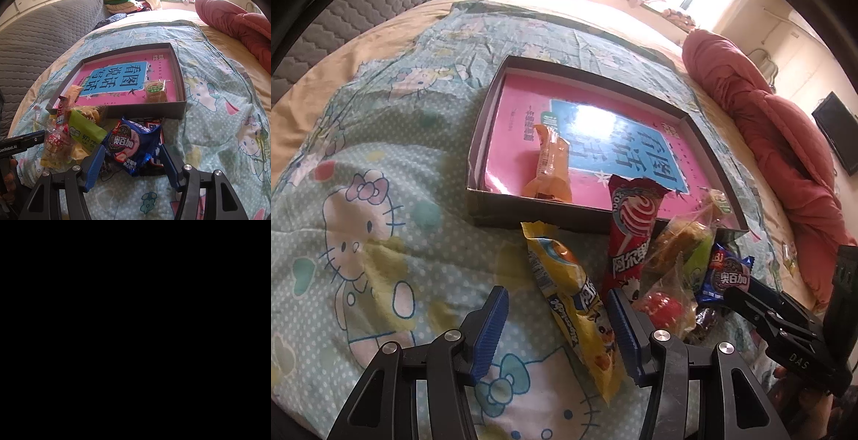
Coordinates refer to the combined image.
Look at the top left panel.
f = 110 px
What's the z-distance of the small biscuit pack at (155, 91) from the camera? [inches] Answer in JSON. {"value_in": 6.1}
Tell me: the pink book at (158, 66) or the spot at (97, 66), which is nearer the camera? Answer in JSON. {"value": "pink book at (158, 66)"}
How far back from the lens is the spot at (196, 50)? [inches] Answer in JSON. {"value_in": 10.7}
